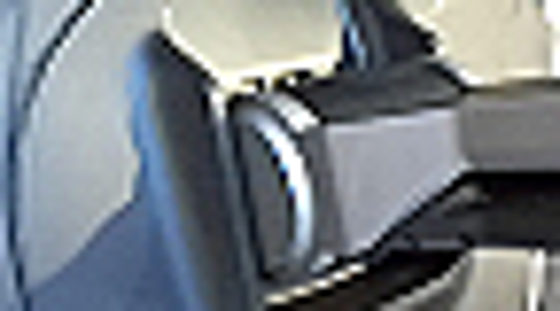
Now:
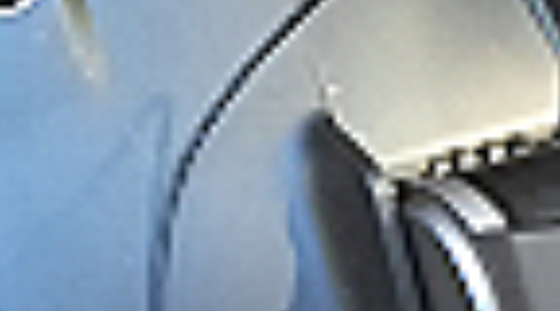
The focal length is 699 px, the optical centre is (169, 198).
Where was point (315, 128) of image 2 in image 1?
[154, 45]
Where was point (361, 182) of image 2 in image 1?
[198, 90]
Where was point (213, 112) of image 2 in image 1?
[67, 19]
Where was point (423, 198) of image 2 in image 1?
[251, 104]
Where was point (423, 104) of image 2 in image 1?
[237, 36]
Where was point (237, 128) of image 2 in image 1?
[92, 34]
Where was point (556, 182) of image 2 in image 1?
[353, 93]
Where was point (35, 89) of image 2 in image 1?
out of view
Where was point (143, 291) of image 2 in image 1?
out of view
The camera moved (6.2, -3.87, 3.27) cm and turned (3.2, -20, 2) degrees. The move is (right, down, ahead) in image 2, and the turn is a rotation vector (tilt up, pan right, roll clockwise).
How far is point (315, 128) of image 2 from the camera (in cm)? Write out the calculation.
Same point in image 1: (154, 45)
Lens distortion: small
Corrected for the turn = (154, 45) rotated by (-3.2, 20, -2) degrees = (400, 75)
Parallax in x = 400 − 315 = 85 px
Pixels from centre = 400 − 169 = 231 px
Depth = (focal length × move right − pixels from centre × move ahead) / parallax = (699 × 6.2 − 231 × 3.27) / 85 = (4333.8 − 755.37) / 85 = 3578.43 / 85 = 42.1 cm
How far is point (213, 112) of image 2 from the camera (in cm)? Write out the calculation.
Same point in image 1: (67, 19)
Lens distortion: small
Corrected for the turn = (67, 19) rotated by (-3.2, 20, -2) degrees = (308, 58)
Parallax in x = 308 − 213 = 95 px
Pixels from centre = 308 − 169 = 139 px
Depth = (focal length × move right − pixels from centre × move ahead) / parallax = (699 × 6.2 − 139 × 3.27) / 95 = (4333.8 − 454.53) / 95 = 3879.27 / 95 = 40.8 cm
